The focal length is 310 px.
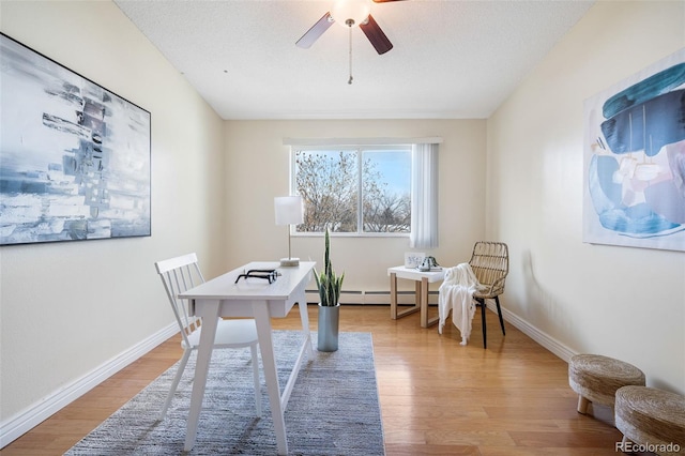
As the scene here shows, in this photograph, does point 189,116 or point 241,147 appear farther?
point 241,147

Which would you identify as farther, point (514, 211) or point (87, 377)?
point (514, 211)

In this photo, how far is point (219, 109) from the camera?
13.3ft

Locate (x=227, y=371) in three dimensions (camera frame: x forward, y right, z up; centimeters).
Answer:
(230, -85, -106)

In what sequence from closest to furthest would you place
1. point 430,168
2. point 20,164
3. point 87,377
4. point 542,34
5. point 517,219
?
point 20,164 < point 87,377 < point 542,34 < point 517,219 < point 430,168

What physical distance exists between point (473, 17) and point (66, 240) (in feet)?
10.2

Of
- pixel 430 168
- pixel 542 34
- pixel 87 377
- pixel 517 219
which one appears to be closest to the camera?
pixel 87 377

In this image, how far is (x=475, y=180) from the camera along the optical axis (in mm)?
4227

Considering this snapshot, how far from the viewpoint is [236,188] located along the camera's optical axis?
4359 mm

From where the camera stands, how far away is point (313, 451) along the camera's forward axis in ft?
4.95

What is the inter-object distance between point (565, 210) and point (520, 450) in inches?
73.3

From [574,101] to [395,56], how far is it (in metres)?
1.49

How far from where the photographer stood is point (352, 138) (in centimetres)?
423

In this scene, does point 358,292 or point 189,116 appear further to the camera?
point 358,292

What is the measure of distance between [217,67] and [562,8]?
290 centimetres

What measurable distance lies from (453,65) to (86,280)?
346 cm

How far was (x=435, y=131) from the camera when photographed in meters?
4.23

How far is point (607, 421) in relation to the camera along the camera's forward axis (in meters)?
1.75

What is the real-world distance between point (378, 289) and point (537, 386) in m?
2.31

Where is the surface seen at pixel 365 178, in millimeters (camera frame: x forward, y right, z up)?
(4352, 322, 695)

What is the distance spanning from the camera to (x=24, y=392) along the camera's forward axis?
1635 mm

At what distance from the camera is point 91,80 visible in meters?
2.04

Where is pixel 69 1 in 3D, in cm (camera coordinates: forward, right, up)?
(189, -166, 137)
